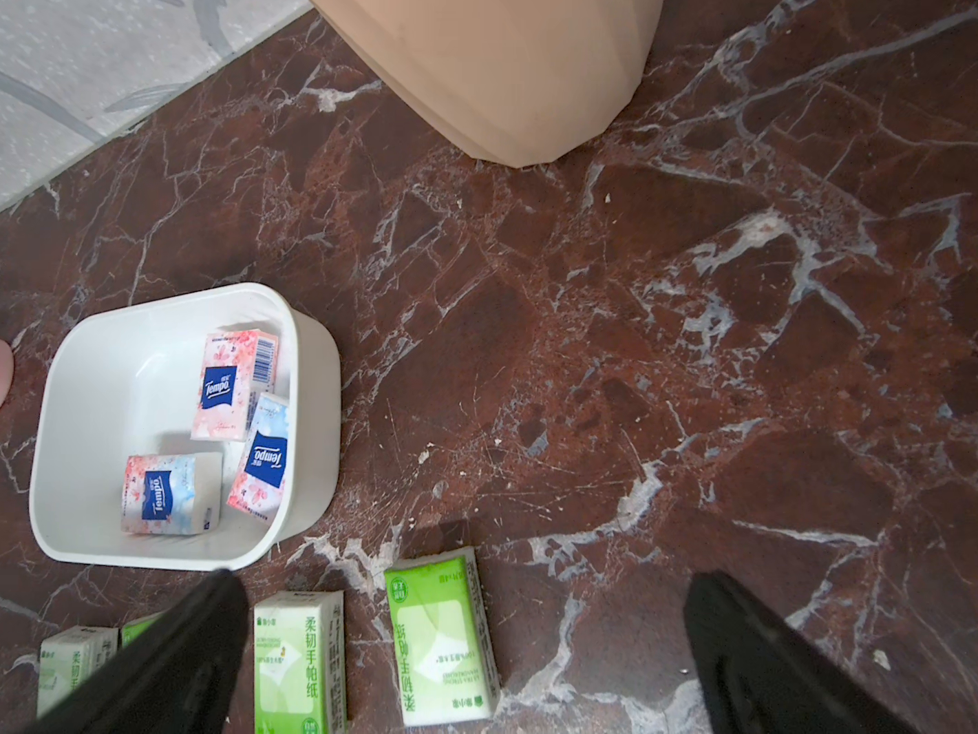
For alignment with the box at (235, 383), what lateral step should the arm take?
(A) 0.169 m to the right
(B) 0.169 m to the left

(B) 0.169 m to the left

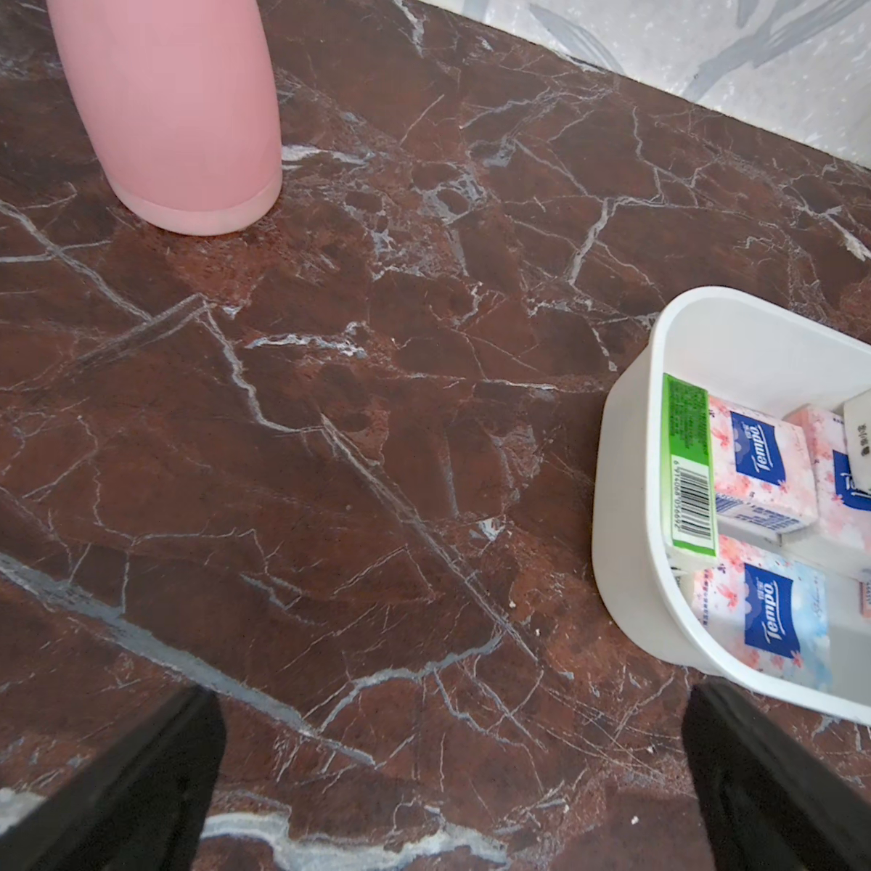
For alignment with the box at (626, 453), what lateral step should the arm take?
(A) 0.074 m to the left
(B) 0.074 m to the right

(B) 0.074 m to the right

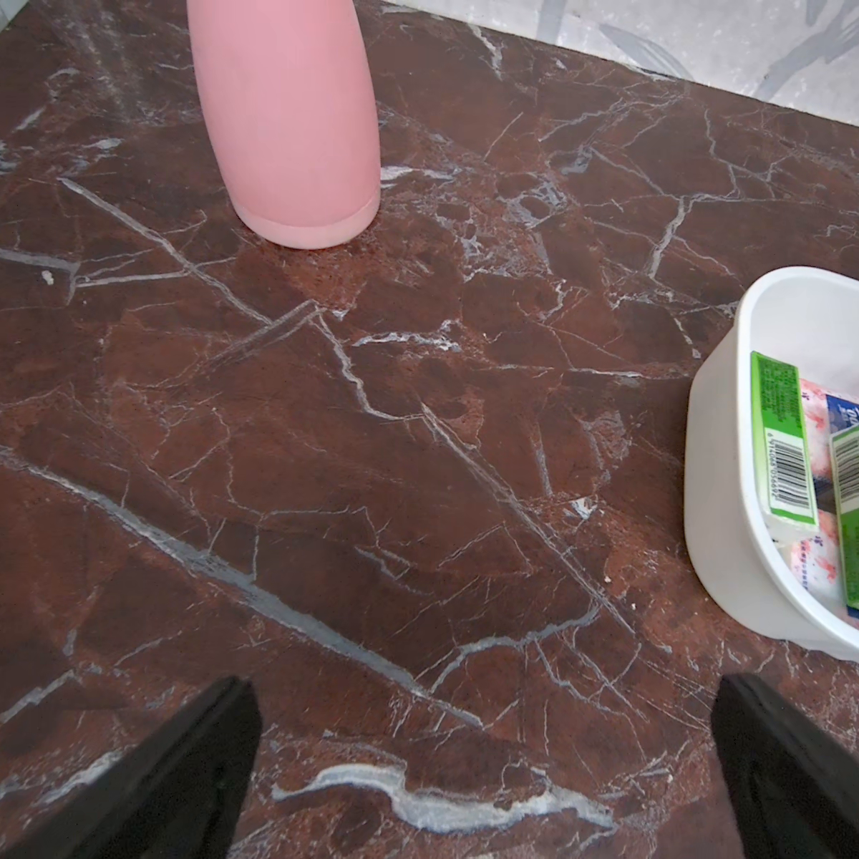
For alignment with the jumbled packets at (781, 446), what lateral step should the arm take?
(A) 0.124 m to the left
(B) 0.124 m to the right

(B) 0.124 m to the right

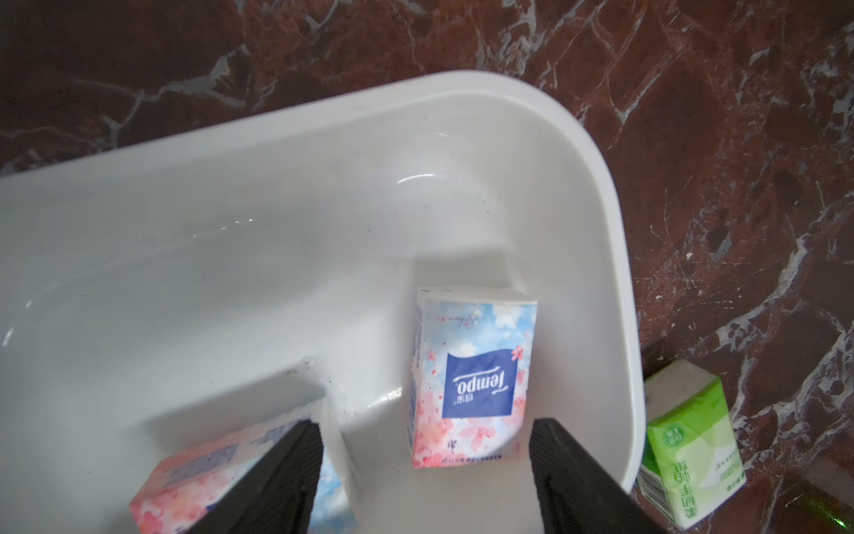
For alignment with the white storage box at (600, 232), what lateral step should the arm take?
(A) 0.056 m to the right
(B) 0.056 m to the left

(A) 0.056 m to the right

